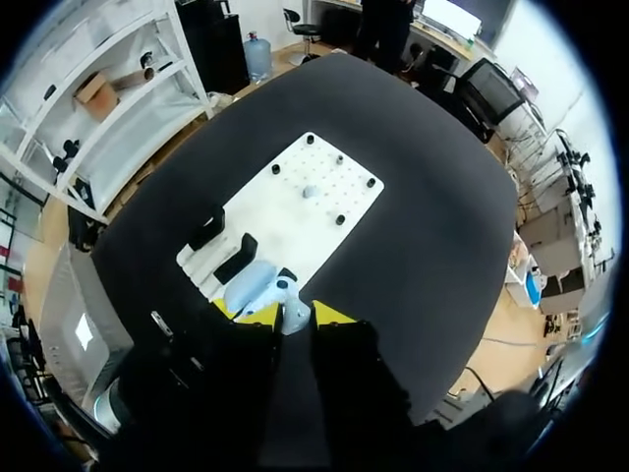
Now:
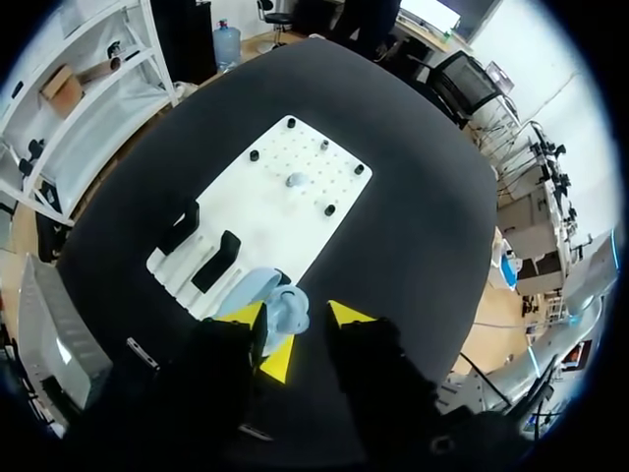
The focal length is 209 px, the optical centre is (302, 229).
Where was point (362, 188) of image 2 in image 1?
[373, 200]
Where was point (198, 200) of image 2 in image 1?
[224, 206]
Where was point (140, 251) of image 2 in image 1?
[171, 246]
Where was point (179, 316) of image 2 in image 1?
[200, 303]
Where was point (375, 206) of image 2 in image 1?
[385, 217]
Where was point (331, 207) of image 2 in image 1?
[342, 218]
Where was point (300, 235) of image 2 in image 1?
[311, 241]
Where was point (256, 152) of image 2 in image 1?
[277, 166]
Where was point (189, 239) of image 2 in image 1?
[215, 239]
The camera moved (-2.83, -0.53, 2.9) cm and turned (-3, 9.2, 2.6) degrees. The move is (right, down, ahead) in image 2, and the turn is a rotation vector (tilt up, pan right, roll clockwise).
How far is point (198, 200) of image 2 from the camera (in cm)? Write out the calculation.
In image 1: (224, 206)
Lens distortion: too large to triangulate
Estimated depth ≈ 23.1 cm
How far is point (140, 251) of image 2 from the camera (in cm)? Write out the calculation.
In image 1: (171, 246)
Lens distortion: too large to triangulate
Estimated depth ≈ 20.6 cm
